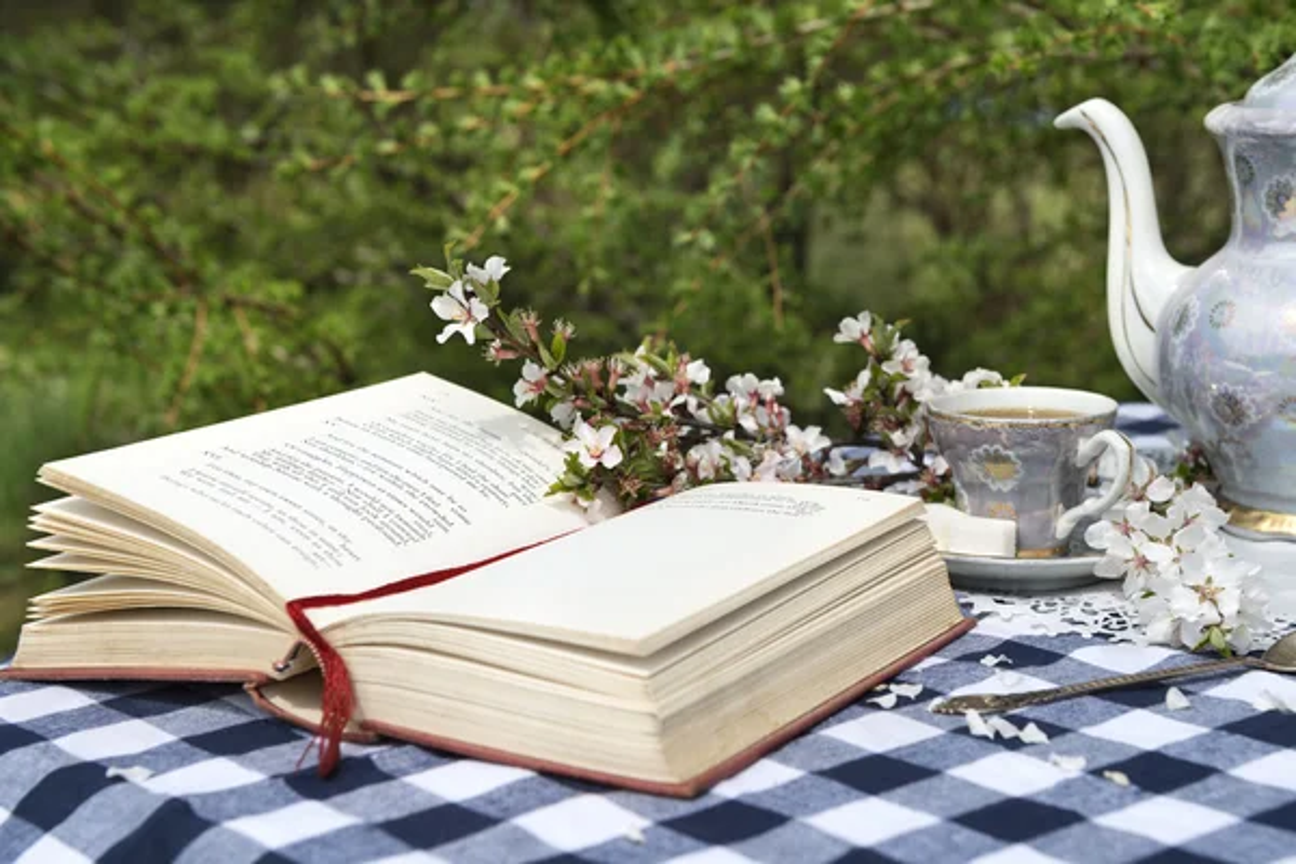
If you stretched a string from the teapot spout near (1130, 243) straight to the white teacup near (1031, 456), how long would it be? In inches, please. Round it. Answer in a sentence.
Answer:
It comes to 5 inches.
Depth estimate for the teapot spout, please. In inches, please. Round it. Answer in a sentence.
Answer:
I'd say 39 inches.
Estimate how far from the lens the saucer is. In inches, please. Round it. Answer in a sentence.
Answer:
It's roughly 36 inches from the lens.
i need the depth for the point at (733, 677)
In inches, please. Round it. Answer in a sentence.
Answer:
It's 31 inches away.
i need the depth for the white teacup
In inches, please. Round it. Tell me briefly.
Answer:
Roughly 36 inches from the viewpoint.
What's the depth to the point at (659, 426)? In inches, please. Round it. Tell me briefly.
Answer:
Estimated at 37 inches.
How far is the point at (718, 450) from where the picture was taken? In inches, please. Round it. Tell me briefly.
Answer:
38 inches, roughly.
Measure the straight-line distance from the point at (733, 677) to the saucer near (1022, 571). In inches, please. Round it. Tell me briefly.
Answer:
Roughly 7 inches.
